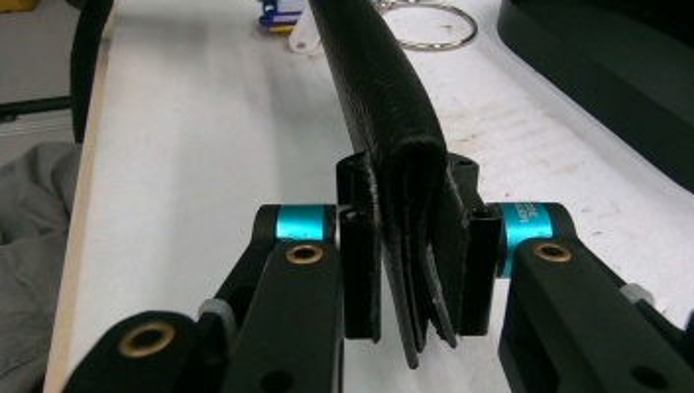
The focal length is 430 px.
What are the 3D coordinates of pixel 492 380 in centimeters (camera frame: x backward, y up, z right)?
(-14.6, -6.5, 5.2)

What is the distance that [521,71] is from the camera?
0.30 m

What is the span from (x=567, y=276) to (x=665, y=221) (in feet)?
0.57

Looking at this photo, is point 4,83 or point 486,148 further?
point 4,83

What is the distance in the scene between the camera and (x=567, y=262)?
7.1 centimetres

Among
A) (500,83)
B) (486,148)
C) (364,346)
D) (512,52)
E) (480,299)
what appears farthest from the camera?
(512,52)

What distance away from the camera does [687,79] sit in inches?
11.28

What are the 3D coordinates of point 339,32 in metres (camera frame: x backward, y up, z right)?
(-0.157, 0.059, -0.003)

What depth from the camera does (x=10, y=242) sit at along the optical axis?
1.068 ft

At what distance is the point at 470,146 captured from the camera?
0.786 feet

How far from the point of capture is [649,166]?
22.4 centimetres

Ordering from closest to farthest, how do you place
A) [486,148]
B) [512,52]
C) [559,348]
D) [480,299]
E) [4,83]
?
1. [559,348]
2. [480,299]
3. [486,148]
4. [512,52]
5. [4,83]

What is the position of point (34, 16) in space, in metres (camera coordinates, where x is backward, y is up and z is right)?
(-1.967, 0.788, -1.367)

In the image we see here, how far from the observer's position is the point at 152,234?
0.657ft

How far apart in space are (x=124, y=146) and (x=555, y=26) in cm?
33.2

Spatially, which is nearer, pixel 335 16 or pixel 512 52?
pixel 335 16

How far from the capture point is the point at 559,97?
0.897ft

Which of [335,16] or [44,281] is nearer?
[335,16]

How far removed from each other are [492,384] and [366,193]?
9.5cm

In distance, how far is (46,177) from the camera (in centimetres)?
35.7

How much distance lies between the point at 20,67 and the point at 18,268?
174.8cm

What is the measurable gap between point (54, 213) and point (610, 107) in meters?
0.40

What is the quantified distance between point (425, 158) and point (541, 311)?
0.04 meters
